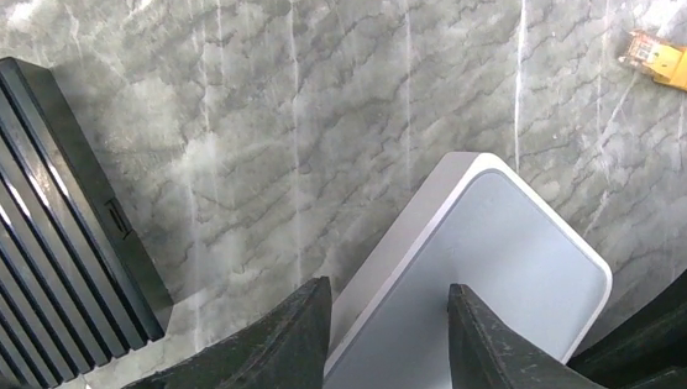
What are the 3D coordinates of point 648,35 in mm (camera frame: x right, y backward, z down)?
(111, -185, -58)

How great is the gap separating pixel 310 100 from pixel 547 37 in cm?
8.3

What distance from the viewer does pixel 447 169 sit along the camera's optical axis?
157 mm

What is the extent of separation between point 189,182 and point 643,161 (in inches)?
6.26

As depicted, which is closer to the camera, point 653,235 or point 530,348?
point 530,348

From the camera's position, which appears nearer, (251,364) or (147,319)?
(251,364)

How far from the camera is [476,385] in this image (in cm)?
8.7

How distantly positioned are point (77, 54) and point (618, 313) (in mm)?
196

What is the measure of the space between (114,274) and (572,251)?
126 mm

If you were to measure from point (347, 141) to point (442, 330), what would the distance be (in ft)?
0.203

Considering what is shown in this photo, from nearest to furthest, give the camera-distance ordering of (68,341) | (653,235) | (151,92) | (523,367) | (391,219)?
(523,367) → (68,341) → (151,92) → (391,219) → (653,235)

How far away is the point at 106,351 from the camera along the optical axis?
0.124 meters

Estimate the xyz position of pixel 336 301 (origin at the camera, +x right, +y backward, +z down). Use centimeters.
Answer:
(-0.2, -16.1, 3.3)

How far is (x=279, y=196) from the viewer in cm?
15.6

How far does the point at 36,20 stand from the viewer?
0.453ft

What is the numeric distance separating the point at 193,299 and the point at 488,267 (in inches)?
3.30

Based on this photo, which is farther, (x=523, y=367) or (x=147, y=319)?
(x=147, y=319)

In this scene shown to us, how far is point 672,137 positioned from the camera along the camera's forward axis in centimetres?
19.2

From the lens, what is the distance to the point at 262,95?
0.153 meters

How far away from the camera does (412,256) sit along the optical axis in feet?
0.472

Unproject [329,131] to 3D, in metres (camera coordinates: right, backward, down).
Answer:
(-0.004, -0.158, -0.018)

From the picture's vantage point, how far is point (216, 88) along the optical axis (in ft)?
0.491

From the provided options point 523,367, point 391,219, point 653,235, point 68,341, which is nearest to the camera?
point 523,367
